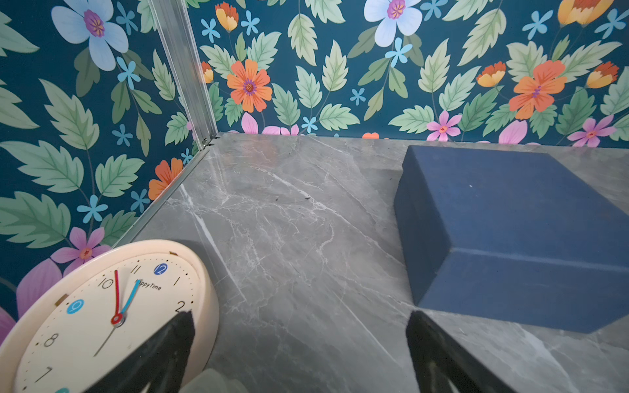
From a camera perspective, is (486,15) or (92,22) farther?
(486,15)

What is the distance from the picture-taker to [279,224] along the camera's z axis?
26.7 cm

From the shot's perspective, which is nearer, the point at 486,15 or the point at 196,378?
the point at 196,378

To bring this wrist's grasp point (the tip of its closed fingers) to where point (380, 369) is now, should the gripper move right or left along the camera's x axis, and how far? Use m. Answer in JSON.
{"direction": "right", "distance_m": 0.055}

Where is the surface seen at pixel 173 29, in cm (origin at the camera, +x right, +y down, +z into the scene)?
(-22.7, -27.3, 38.1)

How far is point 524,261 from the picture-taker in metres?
0.140

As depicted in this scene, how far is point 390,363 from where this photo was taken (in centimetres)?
16.1

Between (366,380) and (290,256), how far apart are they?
11.6 centimetres

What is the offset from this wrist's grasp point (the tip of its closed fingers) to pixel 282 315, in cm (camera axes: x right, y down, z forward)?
(-1.9, 4.5, 9.4)

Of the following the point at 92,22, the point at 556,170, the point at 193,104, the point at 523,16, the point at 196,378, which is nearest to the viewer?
the point at 196,378

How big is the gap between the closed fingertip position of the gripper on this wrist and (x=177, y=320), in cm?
5.1

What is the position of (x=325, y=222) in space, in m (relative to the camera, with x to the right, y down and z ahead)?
(0.026, 0.029, 0.267)

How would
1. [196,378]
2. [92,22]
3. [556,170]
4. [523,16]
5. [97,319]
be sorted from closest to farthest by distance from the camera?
[196,378] → [97,319] → [556,170] → [92,22] → [523,16]

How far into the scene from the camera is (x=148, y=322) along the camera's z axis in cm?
16.8

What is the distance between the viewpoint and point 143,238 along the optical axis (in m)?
0.270

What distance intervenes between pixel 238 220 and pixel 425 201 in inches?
8.11

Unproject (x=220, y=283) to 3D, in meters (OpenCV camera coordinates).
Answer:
(-0.081, 0.078, 0.212)

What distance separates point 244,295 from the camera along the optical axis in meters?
0.203

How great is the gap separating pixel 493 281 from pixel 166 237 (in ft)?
1.051

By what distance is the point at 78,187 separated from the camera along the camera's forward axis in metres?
0.267

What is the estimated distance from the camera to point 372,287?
205 mm

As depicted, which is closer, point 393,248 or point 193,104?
point 393,248

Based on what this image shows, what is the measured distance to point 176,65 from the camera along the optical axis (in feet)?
1.324

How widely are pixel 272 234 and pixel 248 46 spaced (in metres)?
0.335

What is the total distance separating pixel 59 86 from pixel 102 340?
10.39 inches

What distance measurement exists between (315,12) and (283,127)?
194mm

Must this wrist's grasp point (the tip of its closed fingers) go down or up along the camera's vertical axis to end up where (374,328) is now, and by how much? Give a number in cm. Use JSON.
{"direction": "down", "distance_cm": 5.0}
